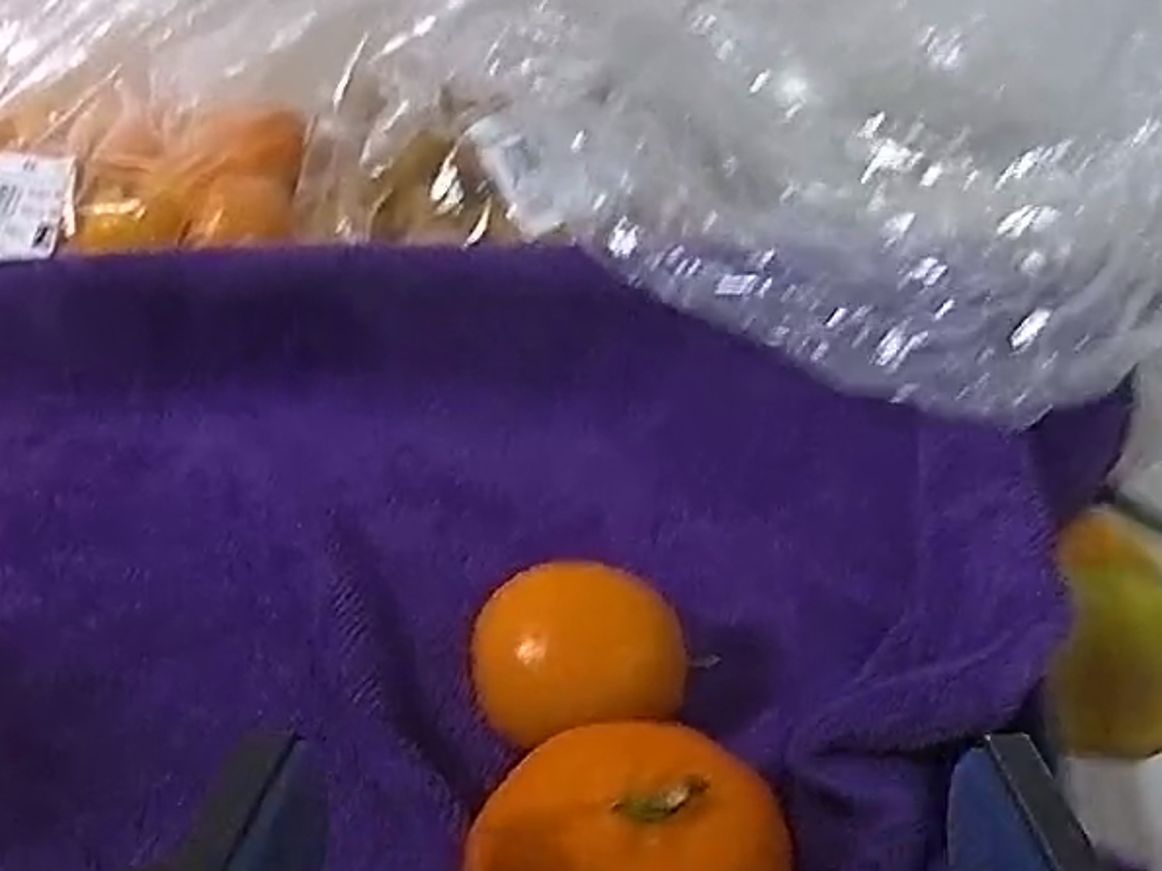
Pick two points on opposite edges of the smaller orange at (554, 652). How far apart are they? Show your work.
Physical size: about 3.4 cm
Opposite edges: (470, 671), (680, 626)
Size in pixels = sqrt((680 - 470)^2 + (671 - 626)^2) = 215 px
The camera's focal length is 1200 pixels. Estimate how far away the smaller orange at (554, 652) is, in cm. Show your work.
Distance from the camera = focal length * physical size / size in pixels = 1200 * 3.4 / 215 = 19.0 cm
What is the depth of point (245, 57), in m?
0.350
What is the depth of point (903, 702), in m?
0.171
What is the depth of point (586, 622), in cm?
18.1
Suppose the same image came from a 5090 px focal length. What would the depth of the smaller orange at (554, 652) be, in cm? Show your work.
Distance from the camera = focal length * physical size / size in pixels = 5090 * 3.4 / 215 = 80.5 cm
